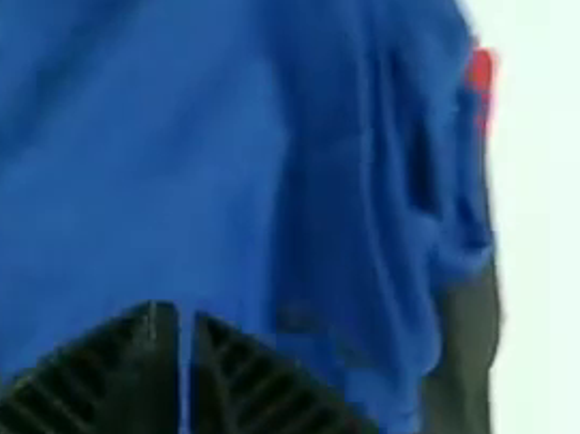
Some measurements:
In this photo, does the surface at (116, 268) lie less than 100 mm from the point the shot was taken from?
no
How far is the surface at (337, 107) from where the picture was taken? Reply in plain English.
251 mm.
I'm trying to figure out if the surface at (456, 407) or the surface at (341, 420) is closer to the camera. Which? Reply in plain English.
The surface at (341, 420), it seems.
